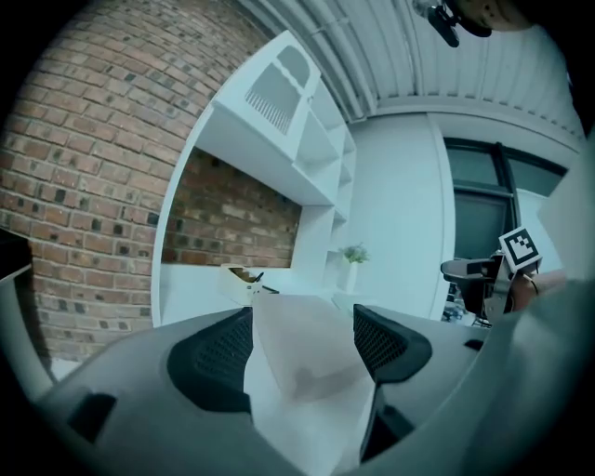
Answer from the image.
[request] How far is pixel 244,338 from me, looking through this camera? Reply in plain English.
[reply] The camera is 7.0 cm from pixel 244,338.
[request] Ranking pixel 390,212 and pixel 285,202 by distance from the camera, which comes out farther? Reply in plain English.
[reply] I think pixel 390,212.
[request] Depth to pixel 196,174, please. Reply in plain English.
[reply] About 45.5 cm from the camera.
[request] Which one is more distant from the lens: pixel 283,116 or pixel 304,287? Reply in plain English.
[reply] Looks like pixel 304,287.
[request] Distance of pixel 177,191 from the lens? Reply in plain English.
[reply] It's 40.9 cm away.
